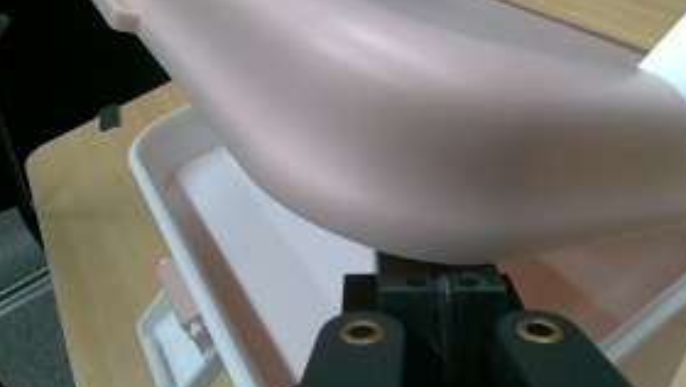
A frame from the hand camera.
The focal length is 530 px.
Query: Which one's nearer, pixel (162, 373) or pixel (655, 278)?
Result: pixel (655, 278)
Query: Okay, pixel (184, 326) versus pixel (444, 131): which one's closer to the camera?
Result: The closer one is pixel (444, 131).
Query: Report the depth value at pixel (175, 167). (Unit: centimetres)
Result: It's 27.0cm away.
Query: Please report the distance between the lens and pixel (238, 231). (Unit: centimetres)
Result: Approximately 23.5cm.
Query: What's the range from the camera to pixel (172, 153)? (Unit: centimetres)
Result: About 26.9cm.
